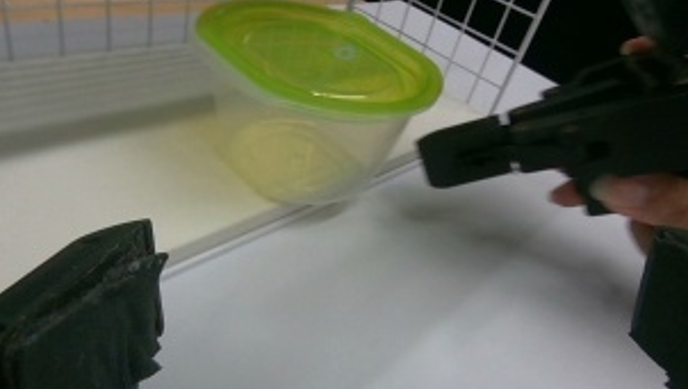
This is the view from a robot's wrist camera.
Please report the distance between the lens and the spot at pixel [258, 17]. A rough figure will do.
The depth of the spot at pixel [258, 17] is 24 centimetres.
How far is the spot at pixel [436, 174] from me, looking through this camera? A rough figure will do.
Judging by eye, the spot at pixel [436, 174] is 23 centimetres from the camera.
Does the camera see the container at [306, 146] at a greater distance than the spot at pixel [502, 203]? Answer yes or no.
No.
